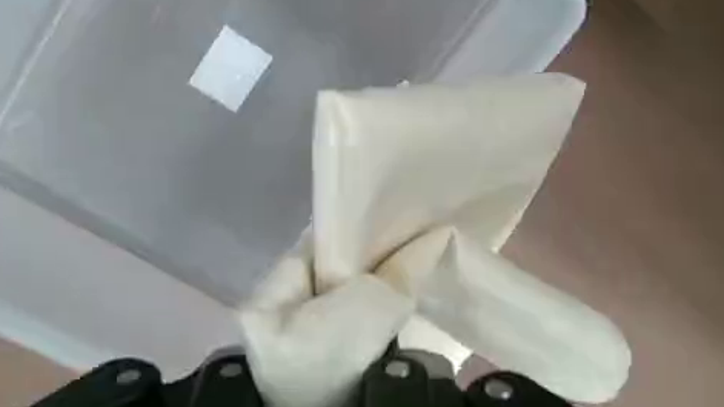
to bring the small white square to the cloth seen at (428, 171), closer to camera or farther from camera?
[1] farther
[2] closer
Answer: [2] closer
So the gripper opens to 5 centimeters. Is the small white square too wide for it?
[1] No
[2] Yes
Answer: [1] No
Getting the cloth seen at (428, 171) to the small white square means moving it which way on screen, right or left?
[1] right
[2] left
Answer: [2] left
